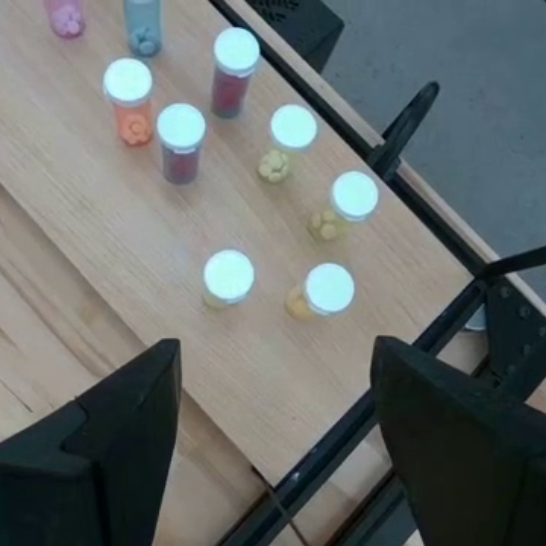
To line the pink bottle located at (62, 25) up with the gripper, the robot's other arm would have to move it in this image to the right.
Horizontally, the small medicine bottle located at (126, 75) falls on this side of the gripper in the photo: left
